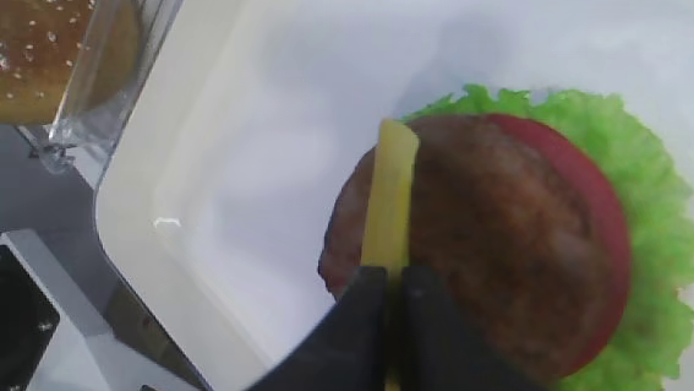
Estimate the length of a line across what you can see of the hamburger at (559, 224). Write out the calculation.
Real span ≈ 10.4 cm
Edge pixels: (437, 100), (682, 349)
Apparent span = √((682 - 437)² + (349 - 100)²) = 349 px
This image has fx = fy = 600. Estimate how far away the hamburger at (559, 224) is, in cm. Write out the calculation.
Depth = focal length × real span / apparent span = 600 × 10.4 / 349 = 17.9 cm
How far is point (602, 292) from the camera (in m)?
0.16
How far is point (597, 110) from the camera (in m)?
0.18
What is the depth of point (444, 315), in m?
0.10
